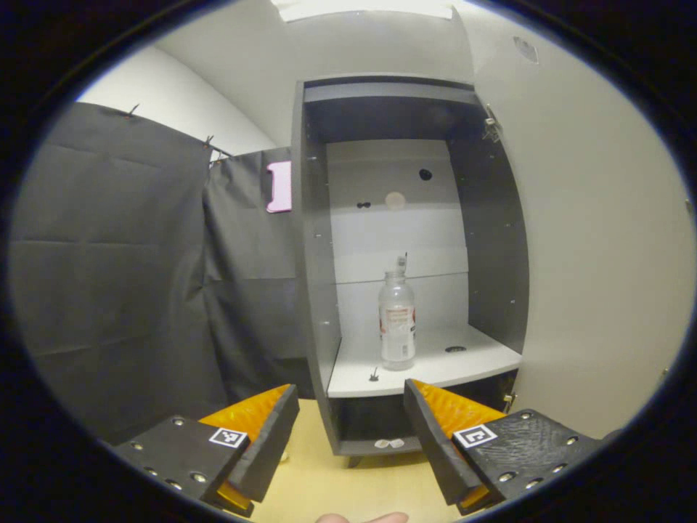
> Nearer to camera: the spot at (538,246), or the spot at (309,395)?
the spot at (538,246)
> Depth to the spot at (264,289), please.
88.0 cm
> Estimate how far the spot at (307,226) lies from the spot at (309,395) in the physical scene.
89.6 cm
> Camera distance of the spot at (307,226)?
30.6 cm
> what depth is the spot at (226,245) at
88.7 cm
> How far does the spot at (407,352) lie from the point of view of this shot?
35.7 cm
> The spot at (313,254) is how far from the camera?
33.4 cm
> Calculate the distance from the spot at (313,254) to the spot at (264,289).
63.2 cm
